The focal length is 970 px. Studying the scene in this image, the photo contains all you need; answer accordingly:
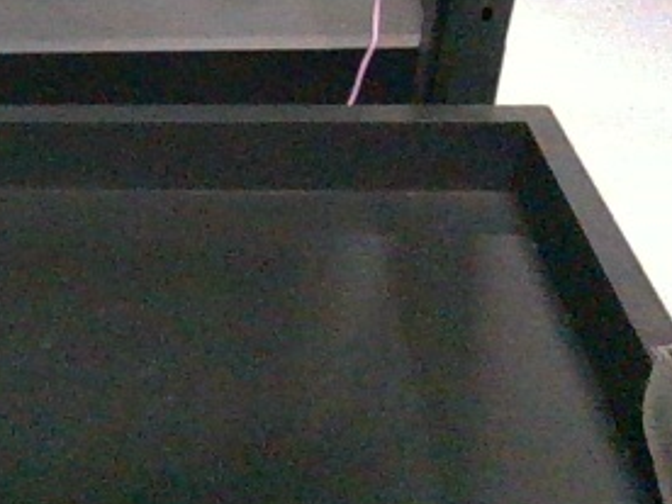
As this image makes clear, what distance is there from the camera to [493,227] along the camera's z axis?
2.666 feet

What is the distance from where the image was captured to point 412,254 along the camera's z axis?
776mm

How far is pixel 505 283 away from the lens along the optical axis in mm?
760

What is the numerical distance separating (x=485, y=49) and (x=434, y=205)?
136mm

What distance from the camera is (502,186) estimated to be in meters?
0.852

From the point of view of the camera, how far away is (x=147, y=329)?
0.686m

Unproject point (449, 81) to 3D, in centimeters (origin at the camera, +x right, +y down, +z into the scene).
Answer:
(9.4, -14.5, 84.0)

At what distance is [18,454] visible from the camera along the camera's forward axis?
58.8cm

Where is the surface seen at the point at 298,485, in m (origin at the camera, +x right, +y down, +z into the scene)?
(-0.024, 0.137, 0.593)

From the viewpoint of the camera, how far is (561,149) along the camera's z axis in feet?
2.632

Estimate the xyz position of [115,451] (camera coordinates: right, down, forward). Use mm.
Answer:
(-136, 123, 598)

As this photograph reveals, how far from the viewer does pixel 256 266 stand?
0.751 meters

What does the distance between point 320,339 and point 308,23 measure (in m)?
0.482

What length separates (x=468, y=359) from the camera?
695 mm

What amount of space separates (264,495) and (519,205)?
35.8 centimetres

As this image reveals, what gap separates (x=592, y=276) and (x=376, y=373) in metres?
0.164
